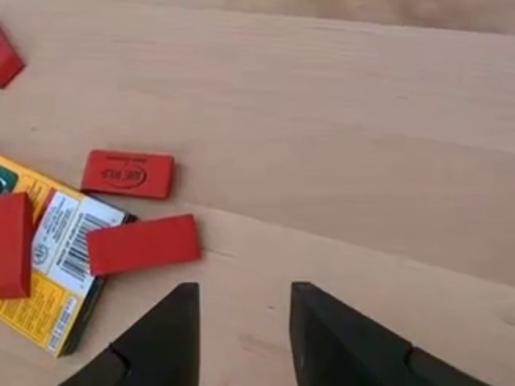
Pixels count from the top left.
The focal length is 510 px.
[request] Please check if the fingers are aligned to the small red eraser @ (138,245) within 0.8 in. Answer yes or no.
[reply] no
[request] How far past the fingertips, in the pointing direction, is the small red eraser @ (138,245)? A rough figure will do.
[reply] Estimated 4 in.
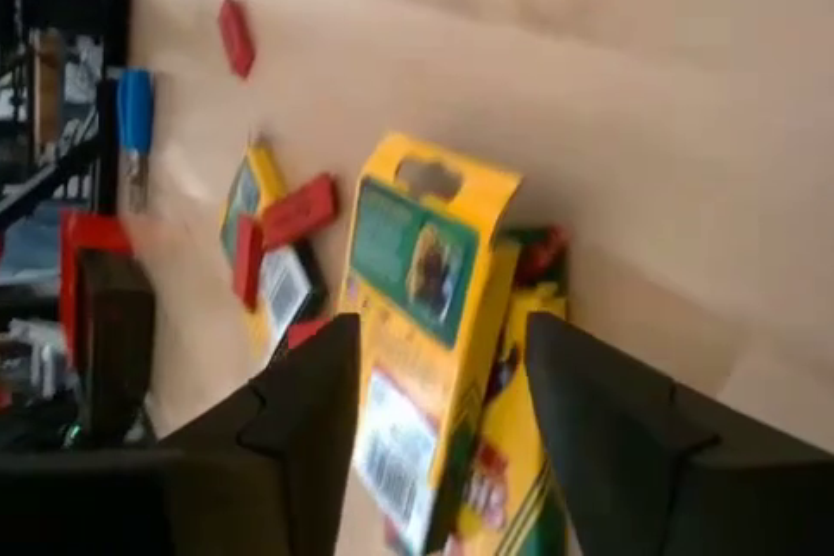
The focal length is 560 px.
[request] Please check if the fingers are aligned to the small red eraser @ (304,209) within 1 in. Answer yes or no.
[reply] no
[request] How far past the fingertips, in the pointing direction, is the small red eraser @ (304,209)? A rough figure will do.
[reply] Estimated 6 in.
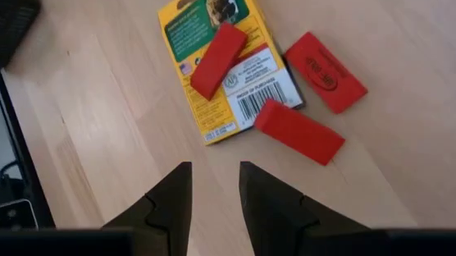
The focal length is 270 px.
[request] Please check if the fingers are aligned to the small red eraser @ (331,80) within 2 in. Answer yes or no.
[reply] no
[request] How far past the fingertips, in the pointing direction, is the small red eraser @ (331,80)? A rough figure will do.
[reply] Estimated 2 in.
